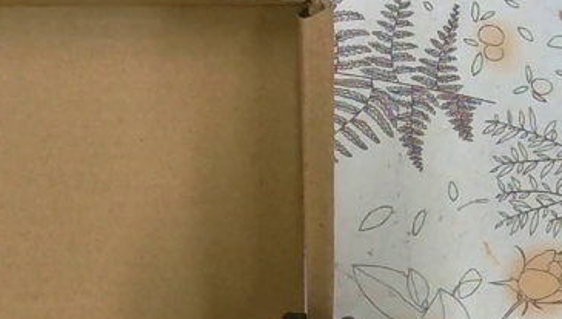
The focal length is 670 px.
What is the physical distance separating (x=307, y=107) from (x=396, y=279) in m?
0.081

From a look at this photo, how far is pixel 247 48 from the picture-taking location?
6.19 inches

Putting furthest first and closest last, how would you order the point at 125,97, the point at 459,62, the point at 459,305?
the point at 459,62
the point at 459,305
the point at 125,97

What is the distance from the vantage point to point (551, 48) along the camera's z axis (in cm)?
22.7

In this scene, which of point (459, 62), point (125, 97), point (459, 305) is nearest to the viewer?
point (125, 97)

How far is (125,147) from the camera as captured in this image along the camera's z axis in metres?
0.160

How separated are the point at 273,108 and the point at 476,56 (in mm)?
99

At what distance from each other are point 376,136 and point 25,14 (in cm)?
10.8

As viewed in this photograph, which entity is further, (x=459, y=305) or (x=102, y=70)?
(x=459, y=305)

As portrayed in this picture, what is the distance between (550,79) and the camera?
0.730 ft

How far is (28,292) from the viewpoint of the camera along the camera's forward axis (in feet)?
0.530

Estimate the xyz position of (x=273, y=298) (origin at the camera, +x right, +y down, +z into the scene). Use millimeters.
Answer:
(-2, 34, 160)

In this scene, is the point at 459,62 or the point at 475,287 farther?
the point at 459,62

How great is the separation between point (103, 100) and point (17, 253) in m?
0.042

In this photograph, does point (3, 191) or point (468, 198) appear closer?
point (3, 191)

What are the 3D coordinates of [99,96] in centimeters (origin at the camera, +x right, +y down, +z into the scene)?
(-4.1, -1.4, 15.9)

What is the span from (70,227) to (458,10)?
0.483 ft

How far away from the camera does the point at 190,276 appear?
16.0cm

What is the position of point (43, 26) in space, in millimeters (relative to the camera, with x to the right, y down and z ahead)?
(-53, -29, 160)

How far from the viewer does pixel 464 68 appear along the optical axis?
22.4 cm

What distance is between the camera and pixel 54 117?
0.160 m

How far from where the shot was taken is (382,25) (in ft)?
0.754

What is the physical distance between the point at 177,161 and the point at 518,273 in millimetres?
111
